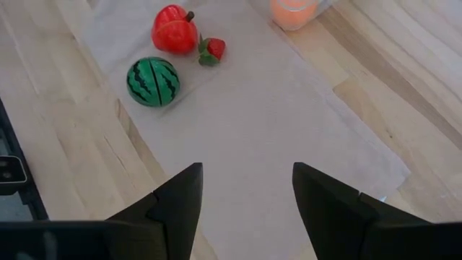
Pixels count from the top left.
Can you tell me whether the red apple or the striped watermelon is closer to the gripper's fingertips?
The striped watermelon
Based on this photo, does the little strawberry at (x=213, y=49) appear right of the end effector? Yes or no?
No
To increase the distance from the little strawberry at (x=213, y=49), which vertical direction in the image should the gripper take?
Down
